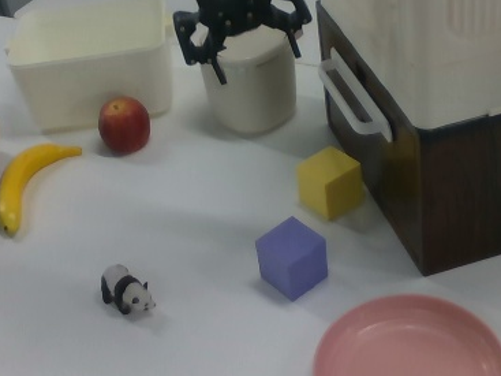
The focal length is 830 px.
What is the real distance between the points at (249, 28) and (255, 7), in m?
0.028
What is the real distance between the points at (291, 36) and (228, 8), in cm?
10.2
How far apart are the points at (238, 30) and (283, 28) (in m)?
0.051
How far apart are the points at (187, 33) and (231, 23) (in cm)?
5.0
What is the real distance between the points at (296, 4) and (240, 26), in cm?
6.6
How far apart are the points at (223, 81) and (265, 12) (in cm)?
10.3
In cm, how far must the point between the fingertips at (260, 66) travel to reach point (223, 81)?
4.7
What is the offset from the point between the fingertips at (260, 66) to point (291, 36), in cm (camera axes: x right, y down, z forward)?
3.5, -3.2, -3.5
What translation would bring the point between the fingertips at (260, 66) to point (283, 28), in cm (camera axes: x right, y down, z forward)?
2.6, -4.0, -4.6
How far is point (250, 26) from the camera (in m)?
0.916
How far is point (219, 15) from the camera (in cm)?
89.9
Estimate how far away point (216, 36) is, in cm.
90.9
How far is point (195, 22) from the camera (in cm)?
90.7
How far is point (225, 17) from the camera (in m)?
0.896
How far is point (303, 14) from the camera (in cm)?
91.6
